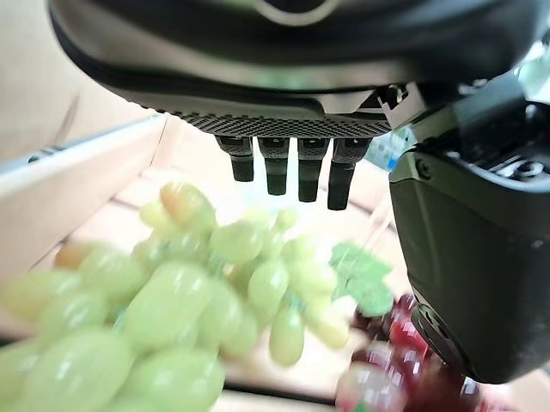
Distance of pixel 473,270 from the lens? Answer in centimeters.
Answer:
About 6.5 cm
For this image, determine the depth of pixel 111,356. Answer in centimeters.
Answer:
About 7.5 cm
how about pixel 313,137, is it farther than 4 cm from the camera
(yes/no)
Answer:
Yes
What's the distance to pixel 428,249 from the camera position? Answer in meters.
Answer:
About 0.075 m
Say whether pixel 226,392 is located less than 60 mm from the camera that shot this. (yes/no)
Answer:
No
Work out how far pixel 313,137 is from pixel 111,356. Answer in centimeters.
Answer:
About 9.1 cm
